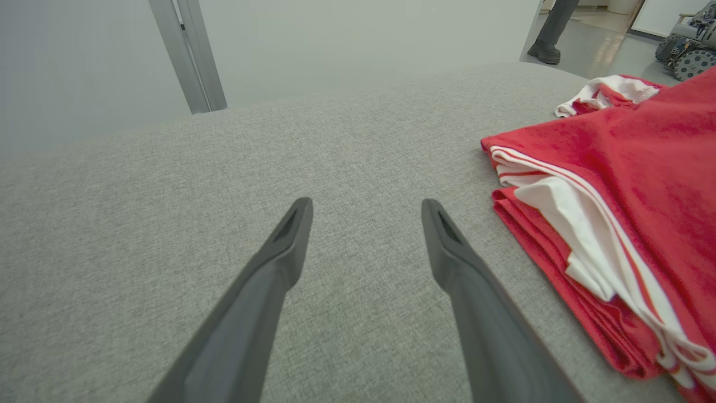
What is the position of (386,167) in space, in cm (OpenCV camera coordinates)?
(2.2, -1.8, 21.8)

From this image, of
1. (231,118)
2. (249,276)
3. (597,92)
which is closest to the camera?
(249,276)

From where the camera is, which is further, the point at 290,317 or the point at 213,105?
the point at 213,105

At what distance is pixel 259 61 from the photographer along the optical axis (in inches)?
22.59

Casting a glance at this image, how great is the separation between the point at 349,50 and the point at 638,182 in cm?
61.7

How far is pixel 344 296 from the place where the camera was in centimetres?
13.8

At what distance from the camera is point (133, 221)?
169mm

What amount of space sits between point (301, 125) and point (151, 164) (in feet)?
0.432

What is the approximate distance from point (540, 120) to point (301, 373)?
0.328 m

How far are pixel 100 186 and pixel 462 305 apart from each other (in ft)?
0.828

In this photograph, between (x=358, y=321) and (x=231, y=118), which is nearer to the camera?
(x=358, y=321)

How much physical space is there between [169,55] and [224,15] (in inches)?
4.98

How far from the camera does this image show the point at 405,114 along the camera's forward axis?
0.293 m

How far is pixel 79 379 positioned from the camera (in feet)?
0.346

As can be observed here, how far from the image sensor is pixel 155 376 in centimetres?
10.9

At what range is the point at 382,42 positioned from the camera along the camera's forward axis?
2.208 feet

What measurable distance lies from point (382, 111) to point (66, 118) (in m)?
0.590

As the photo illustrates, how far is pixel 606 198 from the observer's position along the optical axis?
15.6 centimetres

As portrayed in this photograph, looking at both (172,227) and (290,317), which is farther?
(172,227)

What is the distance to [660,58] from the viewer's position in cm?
225.8

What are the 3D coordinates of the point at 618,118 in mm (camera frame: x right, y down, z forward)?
(191, -52, 194)

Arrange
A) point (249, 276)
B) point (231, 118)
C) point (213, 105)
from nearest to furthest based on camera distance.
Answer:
point (249, 276) < point (231, 118) < point (213, 105)

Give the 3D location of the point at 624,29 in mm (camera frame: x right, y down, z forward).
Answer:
(3014, -1817, 2938)
